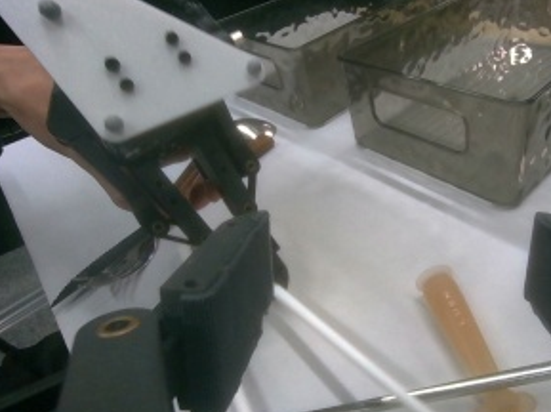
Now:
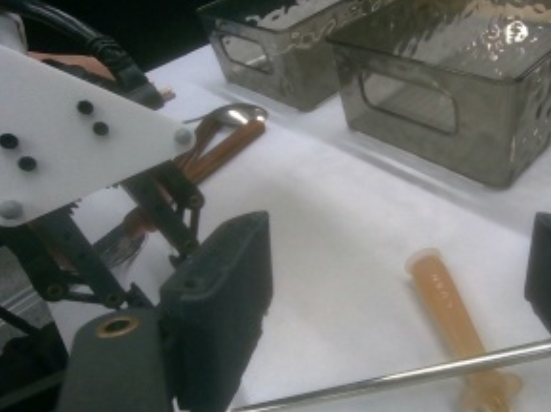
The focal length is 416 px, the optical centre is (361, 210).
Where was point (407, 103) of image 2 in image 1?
[416, 122]
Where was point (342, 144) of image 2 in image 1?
[350, 160]
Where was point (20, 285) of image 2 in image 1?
[15, 295]
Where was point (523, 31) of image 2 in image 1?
[528, 53]
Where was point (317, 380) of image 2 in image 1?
[328, 397]
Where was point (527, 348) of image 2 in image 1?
[541, 367]
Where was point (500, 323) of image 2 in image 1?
[511, 342]
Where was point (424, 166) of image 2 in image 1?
[432, 184]
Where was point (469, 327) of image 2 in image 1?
[482, 345]
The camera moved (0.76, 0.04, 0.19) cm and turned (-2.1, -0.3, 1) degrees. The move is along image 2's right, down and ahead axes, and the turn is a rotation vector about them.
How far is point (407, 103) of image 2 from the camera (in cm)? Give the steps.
Same point in image 1: (416, 122)
Lens distortion: small
Corrected for the turn = (416, 122) rotated by (2.1, 0.3, -1) degrees = (417, 105)
Disparity in x = 417 - 407 = 10 px
Pixels from centre = 417 - 361 = 56 px
Depth = (focal length * move right - pixels from centre * move ahead) / disparity = (416 * 0.76 - 56 * 0.19) / 10 = (316.16 - 10.64) / 10 = 305.52 / 10 = 30.6 cm
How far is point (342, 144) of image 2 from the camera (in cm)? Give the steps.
Same point in image 1: (350, 160)
Lens distortion: small
Corrected for the turn = (350, 160) rotated by (2.1, 0.3, -1) degrees = (351, 145)
Disparity in x = 351 - 342 = 9 px, too small to triangulate
Depth: about 33.6 cm
